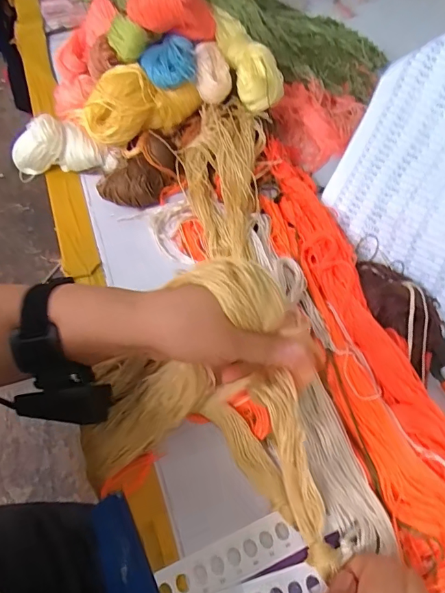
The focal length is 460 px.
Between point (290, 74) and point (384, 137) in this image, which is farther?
point (290, 74)

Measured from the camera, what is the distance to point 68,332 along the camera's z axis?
1.050ft

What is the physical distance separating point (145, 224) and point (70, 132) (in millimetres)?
144

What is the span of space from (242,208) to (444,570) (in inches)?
14.02

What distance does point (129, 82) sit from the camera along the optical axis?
0.482 metres

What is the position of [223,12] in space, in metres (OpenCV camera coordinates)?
(0.001, -0.333, 0.546)

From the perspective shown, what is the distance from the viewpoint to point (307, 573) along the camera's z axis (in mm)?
326

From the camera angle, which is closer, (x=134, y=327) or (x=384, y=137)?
(x=134, y=327)

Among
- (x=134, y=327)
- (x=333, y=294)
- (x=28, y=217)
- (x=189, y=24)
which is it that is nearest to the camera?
(x=134, y=327)

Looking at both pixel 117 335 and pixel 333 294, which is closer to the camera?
pixel 117 335

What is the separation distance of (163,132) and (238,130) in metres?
0.089

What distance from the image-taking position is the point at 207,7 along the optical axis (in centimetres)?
53.7

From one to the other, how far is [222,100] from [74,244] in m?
0.240

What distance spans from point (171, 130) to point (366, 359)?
1.114 ft

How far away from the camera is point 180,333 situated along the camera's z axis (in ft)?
1.039

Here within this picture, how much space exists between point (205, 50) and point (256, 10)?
114 millimetres

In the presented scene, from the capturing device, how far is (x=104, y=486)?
1.188ft

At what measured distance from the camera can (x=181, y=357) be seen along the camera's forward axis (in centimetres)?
32.8

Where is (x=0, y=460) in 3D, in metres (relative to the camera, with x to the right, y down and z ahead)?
(-0.487, 0.360, 0.998)

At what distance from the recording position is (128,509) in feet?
1.152

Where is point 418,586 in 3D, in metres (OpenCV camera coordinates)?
(0.123, 0.182, 0.291)

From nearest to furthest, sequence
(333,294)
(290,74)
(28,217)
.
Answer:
(333,294)
(290,74)
(28,217)

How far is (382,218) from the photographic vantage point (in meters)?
0.477
